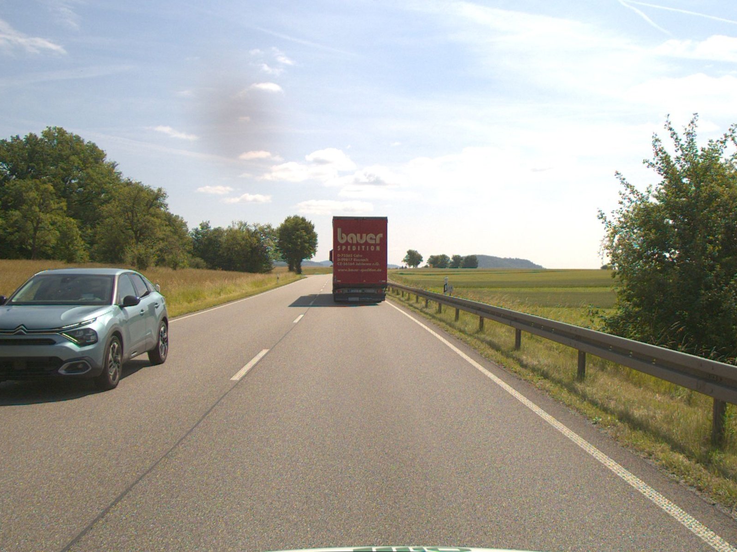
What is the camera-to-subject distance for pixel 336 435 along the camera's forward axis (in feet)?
23.2

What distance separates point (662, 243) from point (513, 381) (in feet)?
24.3

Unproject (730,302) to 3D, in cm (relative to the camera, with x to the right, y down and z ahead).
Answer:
(673, 47, 1381)

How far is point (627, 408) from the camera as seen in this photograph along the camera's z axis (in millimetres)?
8141

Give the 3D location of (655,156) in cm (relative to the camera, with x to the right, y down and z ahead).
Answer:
(585, -233, 1512)

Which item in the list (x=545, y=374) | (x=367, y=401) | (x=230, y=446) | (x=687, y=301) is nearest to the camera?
(x=230, y=446)

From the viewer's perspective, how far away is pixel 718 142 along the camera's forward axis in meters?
14.9

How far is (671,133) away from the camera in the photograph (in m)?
15.4

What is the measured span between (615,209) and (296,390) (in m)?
8.91

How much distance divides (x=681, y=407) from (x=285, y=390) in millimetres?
4846

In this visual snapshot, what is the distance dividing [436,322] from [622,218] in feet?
26.5

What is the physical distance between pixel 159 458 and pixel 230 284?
5228 cm

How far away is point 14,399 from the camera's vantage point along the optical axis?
898 cm

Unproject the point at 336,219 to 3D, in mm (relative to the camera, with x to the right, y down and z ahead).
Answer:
(-1465, -2443, 33806)

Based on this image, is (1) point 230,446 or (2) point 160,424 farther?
(2) point 160,424

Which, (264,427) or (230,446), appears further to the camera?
(264,427)

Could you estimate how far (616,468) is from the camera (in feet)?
19.4

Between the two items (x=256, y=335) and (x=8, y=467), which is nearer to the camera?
(x=8, y=467)

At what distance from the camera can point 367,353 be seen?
14232 millimetres

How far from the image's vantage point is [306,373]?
37.4 ft

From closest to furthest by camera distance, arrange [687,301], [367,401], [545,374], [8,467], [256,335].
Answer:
[8,467] < [367,401] < [545,374] < [687,301] < [256,335]

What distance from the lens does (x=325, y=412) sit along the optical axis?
8.20 metres

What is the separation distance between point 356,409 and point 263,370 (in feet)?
11.2
